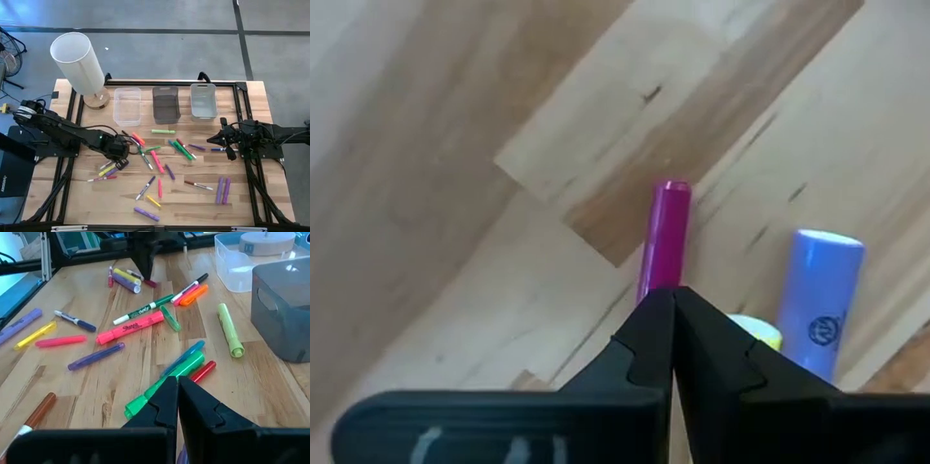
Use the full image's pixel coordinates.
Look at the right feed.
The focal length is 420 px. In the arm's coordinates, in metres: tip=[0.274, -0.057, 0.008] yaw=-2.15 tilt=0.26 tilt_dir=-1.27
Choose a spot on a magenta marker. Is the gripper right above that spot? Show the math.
Magenta marker: at (664, 238)
Going straight down, the gripper lands at: (666, 296)
Gap right in the image ≈ -0.002 m
Gap up in the image ≈ 0.018 m
Image right, in the arm's axes = (cos(yaw), sin(yaw)) = (cos(-2.15), sin(-2.15)) = (-0.547, -0.837)
Image up, in the arm's axes = (-sin(yaw), cos(yaw)) = (0.837, -0.547)
Move = gap right · image right + gap up · image up = -0.002 · (-0.547, -0.837) + 0.018 · (0.837, -0.547) = (0.016, -0.008) m
Target = tip + move = (0.274, -0.057) + (0.016, -0.008) = (0.290, -0.065) m
Length of the move = √(0.016² + (-0.008)²) = 0.018 m
Lined up (within 0.02 m)? 0.018 < 0.02, so yes
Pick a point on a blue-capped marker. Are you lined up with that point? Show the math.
Blue-capped marker: at (819, 303)
Going straight down, the gripper lands at: (666, 296)
Gap right in the image ≈ 0.040 m
Gap up in the image ≈ 0.000 m
Image right, in the arm's axes = (cos(yaw), sin(yaw)) = (cos(-2.15), sin(-2.15)) = (-0.547, -0.837)
Image up, in the arm's axes = (-sin(yaw), cos(yaw)) = (0.837, -0.547)
Move = gap right · image right + gap up · image up = 0.040 · (-0.547, -0.837) + 0.000 · (0.837, -0.547) = (-0.022, -0.033) m
Target = tip + move = (0.274, -0.057) + (-0.022, -0.033) = (0.252, -0.090) m
Length of the move = √((-0.022)² + (-0.033)²) = 0.040 m
Lined up (within 0.02 m)? 0.040 ≥ 0.02, so no
